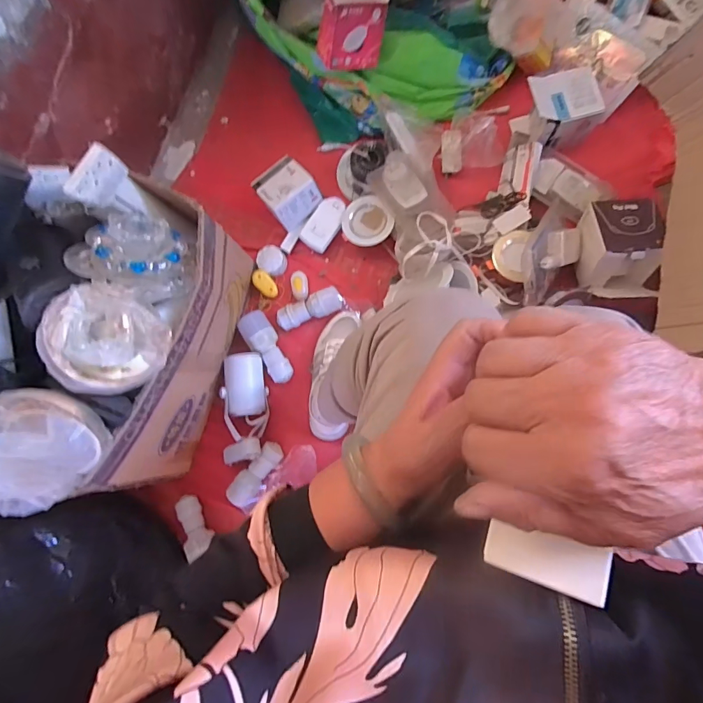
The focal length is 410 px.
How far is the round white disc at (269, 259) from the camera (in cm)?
83.2
